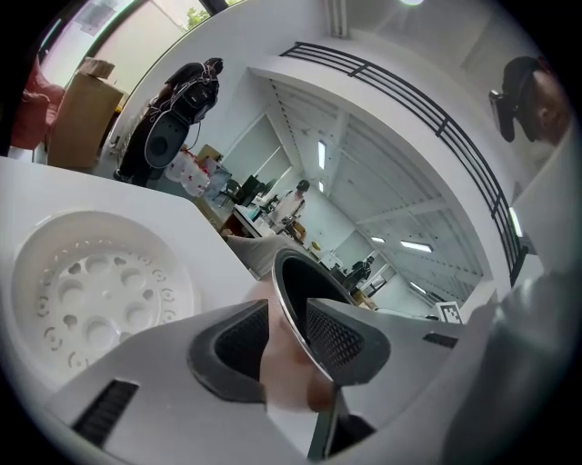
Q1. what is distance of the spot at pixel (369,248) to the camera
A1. 184.8 inches

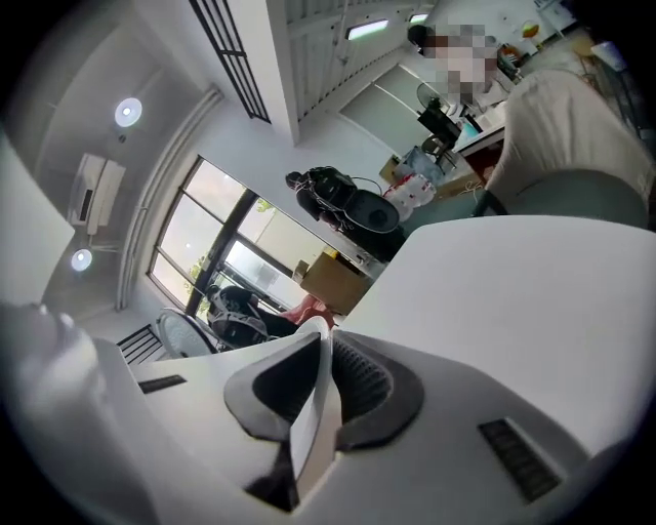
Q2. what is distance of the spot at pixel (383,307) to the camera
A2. 13.1 inches

